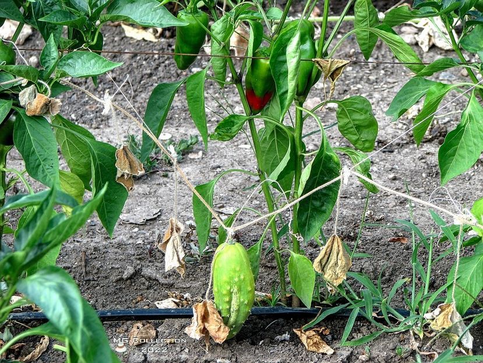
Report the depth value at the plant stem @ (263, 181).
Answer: 119.4 cm
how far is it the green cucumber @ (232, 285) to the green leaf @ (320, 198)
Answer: 15.9 cm
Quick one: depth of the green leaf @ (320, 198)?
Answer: 115.6 cm
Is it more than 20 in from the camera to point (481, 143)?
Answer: yep
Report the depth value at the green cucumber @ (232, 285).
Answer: 114.1 cm
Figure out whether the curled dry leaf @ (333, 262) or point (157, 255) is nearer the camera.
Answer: the curled dry leaf @ (333, 262)
